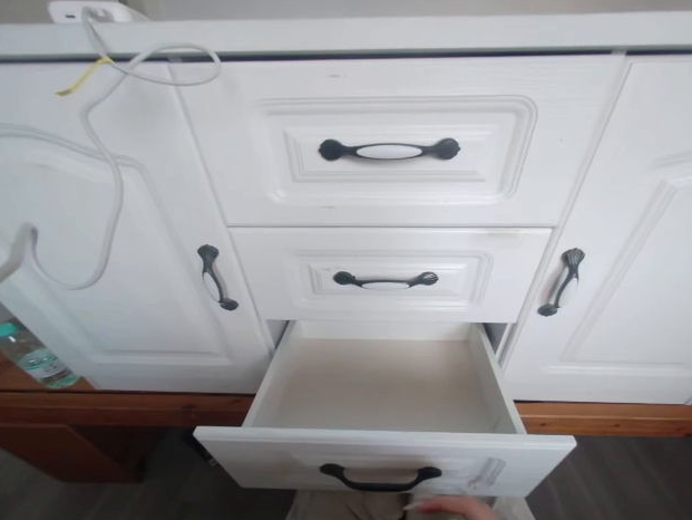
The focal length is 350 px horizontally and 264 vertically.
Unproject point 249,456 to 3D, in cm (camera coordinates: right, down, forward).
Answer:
(-11.3, 30.5, 37.8)

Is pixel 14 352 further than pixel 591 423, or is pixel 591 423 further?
pixel 14 352

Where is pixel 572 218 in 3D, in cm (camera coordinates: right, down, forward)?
(26.3, -6.3, 39.3)

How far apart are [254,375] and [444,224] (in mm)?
515

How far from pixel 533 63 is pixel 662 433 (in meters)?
0.935

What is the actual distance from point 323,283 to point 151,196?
245 mm

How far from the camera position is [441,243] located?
0.431 m

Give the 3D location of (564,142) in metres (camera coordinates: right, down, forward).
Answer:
(0.215, -0.151, 0.345)

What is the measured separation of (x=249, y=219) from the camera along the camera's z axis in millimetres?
438

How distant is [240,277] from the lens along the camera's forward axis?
0.499 meters

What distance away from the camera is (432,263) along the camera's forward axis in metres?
0.454

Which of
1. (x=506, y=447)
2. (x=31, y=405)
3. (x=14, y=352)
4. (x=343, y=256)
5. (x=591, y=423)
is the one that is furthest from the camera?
(x=31, y=405)

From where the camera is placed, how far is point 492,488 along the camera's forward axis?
1.263ft

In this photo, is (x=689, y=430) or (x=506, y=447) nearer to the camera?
(x=506, y=447)

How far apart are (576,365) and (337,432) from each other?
455mm

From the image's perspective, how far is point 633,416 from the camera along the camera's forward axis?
605mm

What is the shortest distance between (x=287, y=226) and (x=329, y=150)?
0.411ft

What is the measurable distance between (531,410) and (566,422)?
80 millimetres

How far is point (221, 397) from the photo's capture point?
69.5 centimetres

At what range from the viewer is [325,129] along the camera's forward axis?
0.364 m

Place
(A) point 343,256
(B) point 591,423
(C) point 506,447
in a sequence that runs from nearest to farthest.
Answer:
1. (C) point 506,447
2. (A) point 343,256
3. (B) point 591,423

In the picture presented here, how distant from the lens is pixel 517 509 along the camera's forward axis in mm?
421

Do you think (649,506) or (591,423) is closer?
(591,423)
